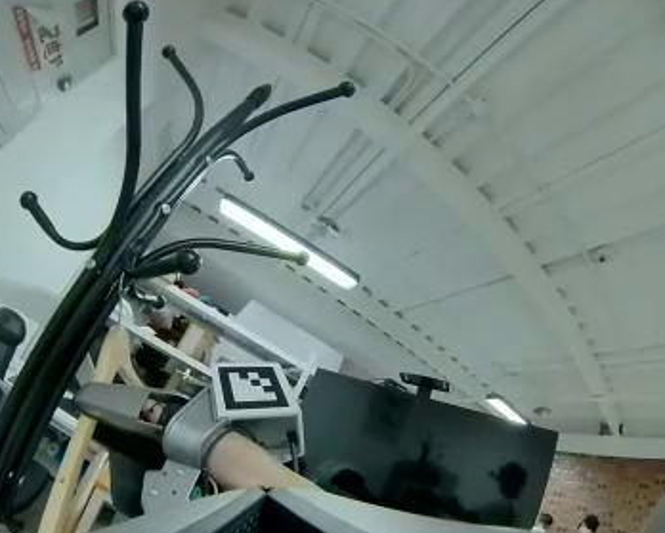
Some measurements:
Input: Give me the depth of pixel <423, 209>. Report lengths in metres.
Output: 2.067 metres.
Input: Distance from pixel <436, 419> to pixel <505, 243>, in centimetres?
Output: 122.7 centimetres.
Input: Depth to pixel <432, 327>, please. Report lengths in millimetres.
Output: 3175 millimetres.
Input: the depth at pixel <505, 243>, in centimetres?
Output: 183.7 centimetres.
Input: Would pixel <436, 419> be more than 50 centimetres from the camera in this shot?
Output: Yep.
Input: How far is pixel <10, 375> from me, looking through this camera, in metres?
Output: 0.925 metres.
